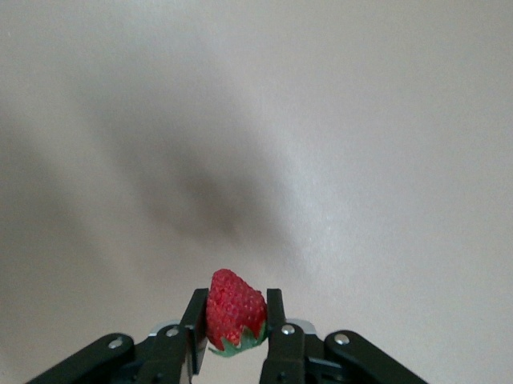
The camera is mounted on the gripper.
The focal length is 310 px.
Prompt: Could a parallel gripper set to 60 millimeters close around the strawberry at (236,307)? Return JSON.
Response: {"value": true}

